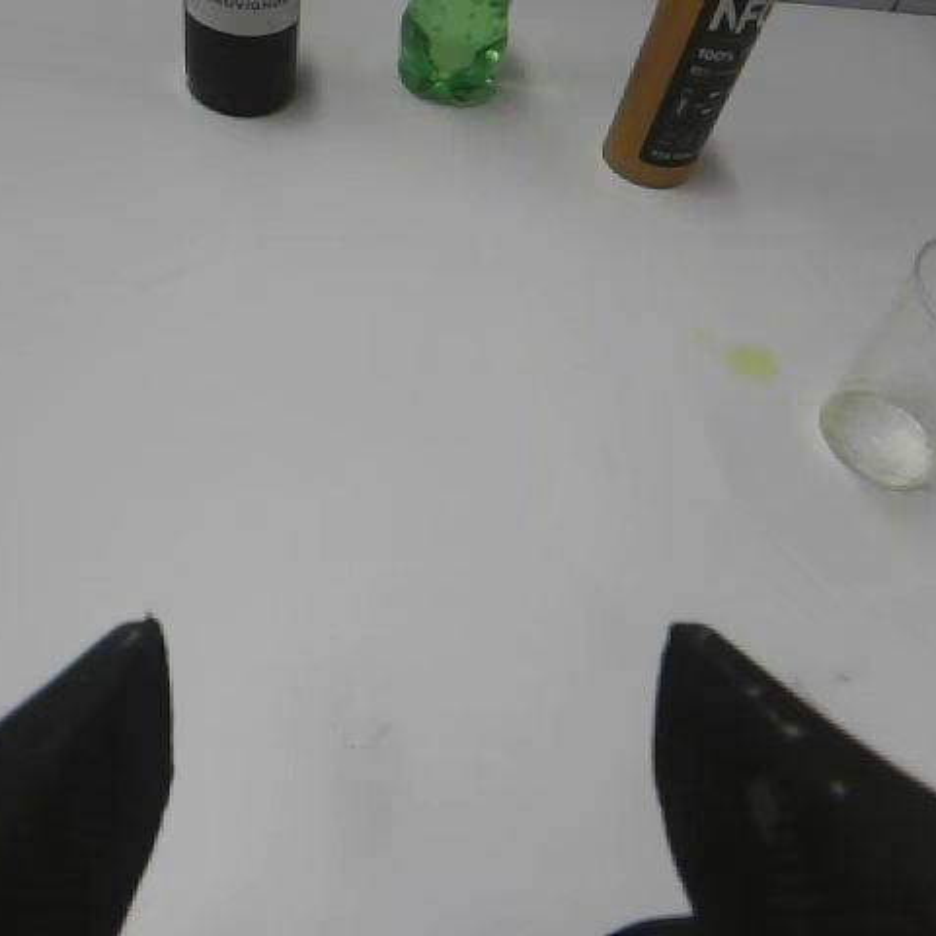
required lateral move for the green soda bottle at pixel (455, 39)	right
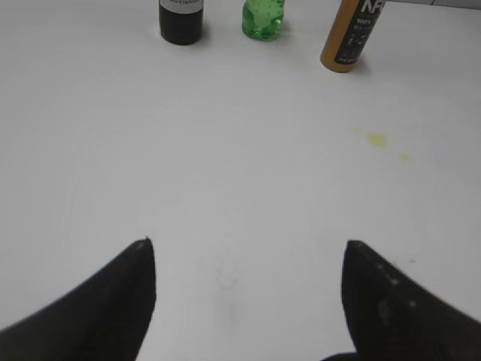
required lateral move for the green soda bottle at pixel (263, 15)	right
